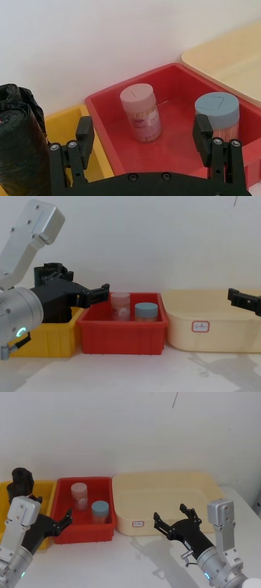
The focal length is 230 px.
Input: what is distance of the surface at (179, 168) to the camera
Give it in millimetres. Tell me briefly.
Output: From the viewpoint of this photo, the surface at (179, 168) is 313 mm away.
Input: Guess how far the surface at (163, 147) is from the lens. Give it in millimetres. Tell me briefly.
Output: The camera sees the surface at (163, 147) at a depth of 357 mm.
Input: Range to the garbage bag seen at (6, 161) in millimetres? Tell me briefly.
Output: The depth of the garbage bag seen at (6, 161) is 180 mm.
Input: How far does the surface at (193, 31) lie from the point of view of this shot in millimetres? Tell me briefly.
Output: The surface at (193, 31) lies at roughly 441 mm from the camera.
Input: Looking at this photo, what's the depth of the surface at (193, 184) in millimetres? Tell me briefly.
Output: Relative to the camera, the surface at (193, 184) sits at a depth of 109 mm.
